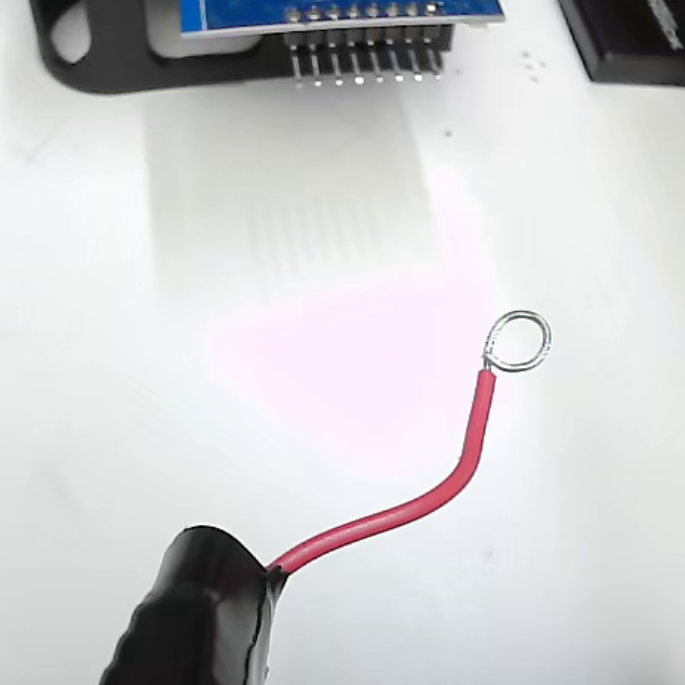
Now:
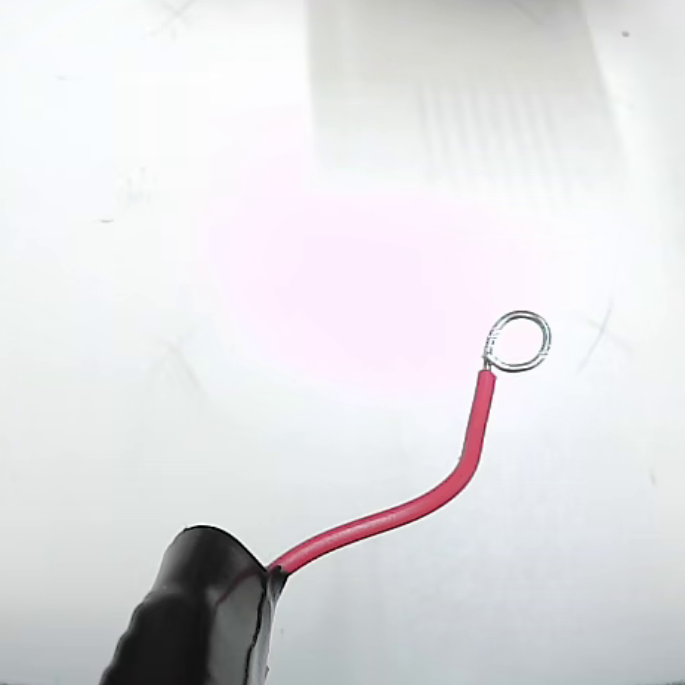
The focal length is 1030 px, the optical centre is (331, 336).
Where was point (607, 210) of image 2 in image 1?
[430, 310]
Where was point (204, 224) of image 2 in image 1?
[65, 357]
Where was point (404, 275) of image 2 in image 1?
[243, 391]
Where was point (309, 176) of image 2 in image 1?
[154, 305]
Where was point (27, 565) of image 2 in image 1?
out of view
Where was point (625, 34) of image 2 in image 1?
[448, 134]
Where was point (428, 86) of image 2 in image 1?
[259, 207]
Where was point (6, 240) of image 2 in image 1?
out of view
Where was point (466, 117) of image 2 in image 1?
[295, 234]
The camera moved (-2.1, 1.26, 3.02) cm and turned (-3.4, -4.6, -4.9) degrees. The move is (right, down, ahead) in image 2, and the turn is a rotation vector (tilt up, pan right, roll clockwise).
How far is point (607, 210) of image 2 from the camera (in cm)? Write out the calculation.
Match in image 1: (430, 310)
Lens distortion: too large to triangulate
Depth ≈ 27.3 cm
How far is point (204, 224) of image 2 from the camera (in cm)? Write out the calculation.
Match in image 1: (65, 357)
Lens distortion: too large to triangulate
Depth ≈ 26.8 cm
